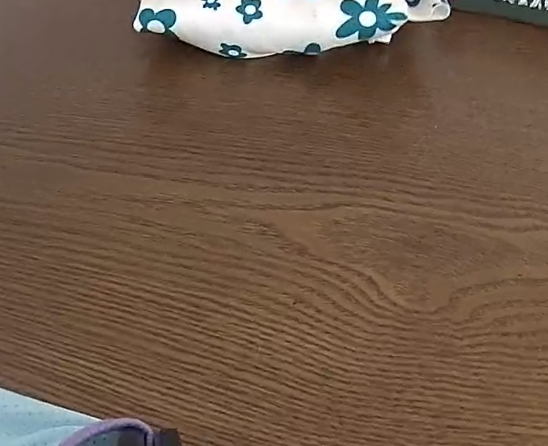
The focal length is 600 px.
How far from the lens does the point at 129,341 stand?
0.639 ft

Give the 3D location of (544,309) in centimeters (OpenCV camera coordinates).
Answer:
(10.3, 2.9, 20.9)

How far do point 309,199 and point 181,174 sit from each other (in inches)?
2.22

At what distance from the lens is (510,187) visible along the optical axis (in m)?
0.258

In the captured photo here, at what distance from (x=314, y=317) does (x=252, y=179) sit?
0.076m

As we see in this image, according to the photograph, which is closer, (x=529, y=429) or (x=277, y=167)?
(x=529, y=429)

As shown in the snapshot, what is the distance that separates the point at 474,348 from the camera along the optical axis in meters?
0.196

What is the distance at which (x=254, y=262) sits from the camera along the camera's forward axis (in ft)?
0.725

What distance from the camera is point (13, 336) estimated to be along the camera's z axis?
194 mm

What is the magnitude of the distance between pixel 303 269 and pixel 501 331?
0.248 feet

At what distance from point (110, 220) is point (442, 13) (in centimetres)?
21.3

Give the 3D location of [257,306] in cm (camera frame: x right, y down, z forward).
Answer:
(-0.6, 2.9, 20.6)

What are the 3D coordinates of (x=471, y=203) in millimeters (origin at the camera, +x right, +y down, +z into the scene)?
(85, -10, 249)

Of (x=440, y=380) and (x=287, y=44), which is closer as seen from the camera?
(x=440, y=380)

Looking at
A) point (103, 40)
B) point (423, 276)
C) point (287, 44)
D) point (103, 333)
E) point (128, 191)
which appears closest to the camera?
point (103, 333)

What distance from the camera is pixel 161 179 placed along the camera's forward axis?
255 millimetres

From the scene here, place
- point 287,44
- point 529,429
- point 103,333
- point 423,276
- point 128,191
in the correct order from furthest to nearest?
point 287,44 → point 128,191 → point 423,276 → point 103,333 → point 529,429

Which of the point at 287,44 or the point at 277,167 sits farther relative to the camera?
the point at 287,44

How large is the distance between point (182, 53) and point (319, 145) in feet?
0.374

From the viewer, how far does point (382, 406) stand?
0.588 ft

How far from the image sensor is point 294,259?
223mm

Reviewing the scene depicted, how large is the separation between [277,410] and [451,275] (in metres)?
0.086

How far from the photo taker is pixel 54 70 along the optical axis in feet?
1.079
